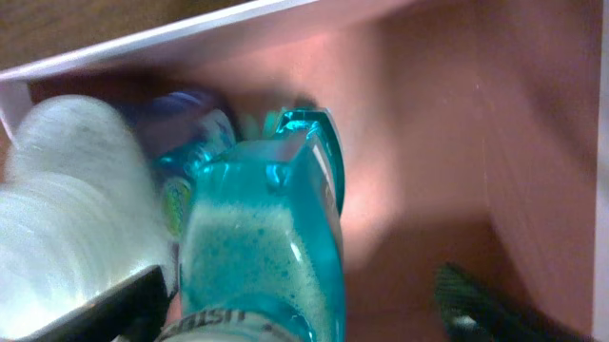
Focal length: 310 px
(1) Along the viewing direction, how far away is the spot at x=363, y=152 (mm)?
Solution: 186 mm
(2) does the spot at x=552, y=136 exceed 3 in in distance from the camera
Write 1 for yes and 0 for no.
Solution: 1
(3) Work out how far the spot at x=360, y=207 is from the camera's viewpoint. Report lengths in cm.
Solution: 19.6 cm
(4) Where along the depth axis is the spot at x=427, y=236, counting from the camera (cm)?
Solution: 19.8 cm
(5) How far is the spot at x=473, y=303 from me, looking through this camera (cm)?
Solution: 7.5 cm
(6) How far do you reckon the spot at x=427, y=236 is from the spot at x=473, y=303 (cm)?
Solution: 12.9 cm
